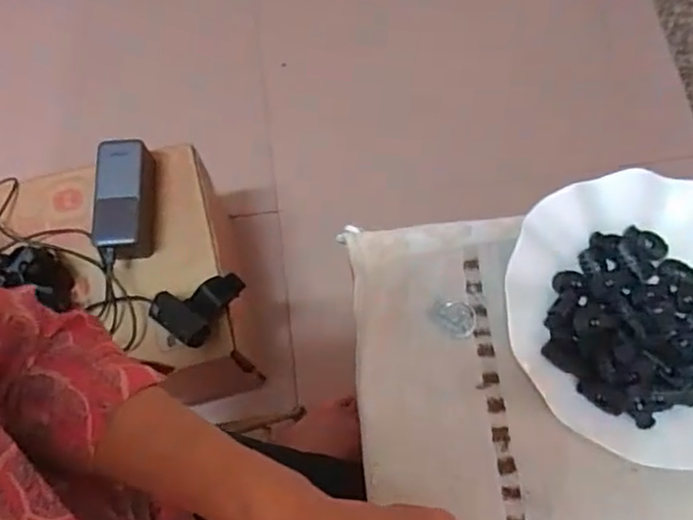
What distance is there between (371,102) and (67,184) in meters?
1.192

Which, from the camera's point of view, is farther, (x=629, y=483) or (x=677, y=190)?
(x=677, y=190)

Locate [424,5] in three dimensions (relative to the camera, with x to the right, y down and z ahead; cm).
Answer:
(19.0, -62.3, 150.8)

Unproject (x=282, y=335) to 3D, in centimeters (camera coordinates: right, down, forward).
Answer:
(-9.0, 10.7, 87.0)

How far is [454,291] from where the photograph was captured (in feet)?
1.338

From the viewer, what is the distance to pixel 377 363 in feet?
1.308

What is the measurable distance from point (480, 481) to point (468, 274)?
0.131 meters

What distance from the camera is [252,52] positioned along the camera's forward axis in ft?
5.454

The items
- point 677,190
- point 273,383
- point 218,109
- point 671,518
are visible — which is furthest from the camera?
point 218,109

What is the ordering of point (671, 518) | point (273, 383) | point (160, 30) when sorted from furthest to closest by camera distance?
point (160, 30) > point (273, 383) > point (671, 518)

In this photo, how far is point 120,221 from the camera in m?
0.686

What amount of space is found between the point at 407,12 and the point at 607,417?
4.501 feet

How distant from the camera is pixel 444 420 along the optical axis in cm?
38.6

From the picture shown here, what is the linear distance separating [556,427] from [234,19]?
1.481m

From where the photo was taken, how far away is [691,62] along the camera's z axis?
41.67 inches

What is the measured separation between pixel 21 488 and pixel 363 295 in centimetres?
22.1

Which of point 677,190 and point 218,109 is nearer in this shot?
point 677,190

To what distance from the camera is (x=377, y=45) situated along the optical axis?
5.426 feet

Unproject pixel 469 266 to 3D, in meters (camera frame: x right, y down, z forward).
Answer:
(0.084, 0.004, 0.418)

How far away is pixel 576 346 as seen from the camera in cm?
37.3

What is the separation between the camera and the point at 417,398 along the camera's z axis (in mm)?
392

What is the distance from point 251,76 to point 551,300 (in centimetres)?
147.5

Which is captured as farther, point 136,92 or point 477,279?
point 136,92
